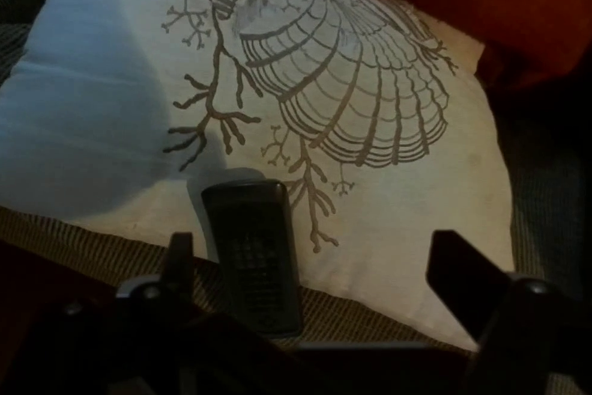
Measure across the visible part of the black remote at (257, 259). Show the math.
Real size ≈ 5.1 cm
Edge pixels: (220, 265), (295, 254)
Size in pixels = √((295 − 220)² + (265 − 254)²) = 76 px
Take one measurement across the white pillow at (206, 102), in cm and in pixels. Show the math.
Real size ≈ 37.5 cm
Edge pixels: (26, 47), (511, 196)
Size in pixels = √((511 − 26)² + (196 − 47)²) = 507 px
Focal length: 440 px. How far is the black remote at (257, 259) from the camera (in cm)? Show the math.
Depth = focal length × real size ÷ size in pixels = 440 × 5.1 ÷ 76 = 29.5 cm
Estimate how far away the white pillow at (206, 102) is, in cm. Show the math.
Depth = focal length × real size ÷ size in pixels = 440 × 37.5 ÷ 507 = 32.5 cm
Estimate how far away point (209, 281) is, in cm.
36.9
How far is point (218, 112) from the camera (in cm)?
29.0
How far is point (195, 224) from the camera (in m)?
0.30
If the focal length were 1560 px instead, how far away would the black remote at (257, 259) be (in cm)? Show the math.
Depth = focal length × real size ÷ size in pixels = 1560 × 5.1 ÷ 76 = 104.7 cm
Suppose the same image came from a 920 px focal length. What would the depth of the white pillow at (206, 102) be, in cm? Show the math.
Depth = focal length × real size ÷ size in pixels = 920 × 37.5 ÷ 507 = 68.0 cm
